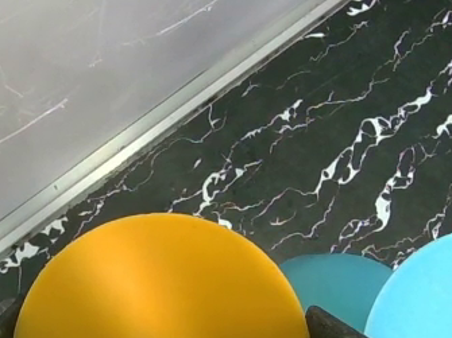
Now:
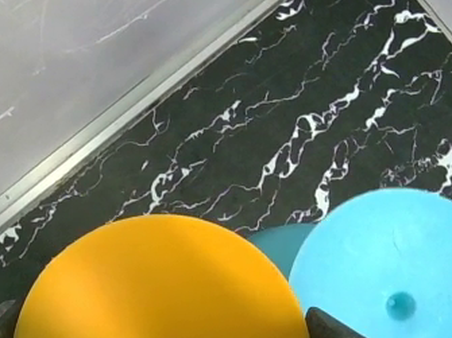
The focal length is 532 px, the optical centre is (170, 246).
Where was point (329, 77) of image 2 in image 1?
[400, 78]
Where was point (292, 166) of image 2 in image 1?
[352, 172]
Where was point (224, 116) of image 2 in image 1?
[284, 115]
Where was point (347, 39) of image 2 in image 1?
[422, 38]
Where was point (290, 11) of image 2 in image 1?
[362, 6]
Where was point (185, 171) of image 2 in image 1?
[239, 171]
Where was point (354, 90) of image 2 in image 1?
[426, 94]
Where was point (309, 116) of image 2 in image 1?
[375, 119]
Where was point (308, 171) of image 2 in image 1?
[370, 178]
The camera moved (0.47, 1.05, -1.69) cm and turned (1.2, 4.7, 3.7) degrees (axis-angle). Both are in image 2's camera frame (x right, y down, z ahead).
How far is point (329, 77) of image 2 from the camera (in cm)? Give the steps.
In image 1: (400, 78)
Lens distortion: small
Corrected for the turn = (400, 78) rotated by (-1.2, -4.7, -3.7) degrees = (338, 82)
Shift in x = 338 - 329 = 9 px, too small to triangulate
Depth ≈ 54.0 cm
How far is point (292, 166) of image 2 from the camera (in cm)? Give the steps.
In image 1: (352, 172)
Lens distortion: small
Corrected for the turn = (352, 172) rotated by (-1.2, -4.7, -3.7) degrees = (299, 175)
Shift in y = 175 - 166 = 9 px, too small to triangulate
Depth ≈ 52.7 cm
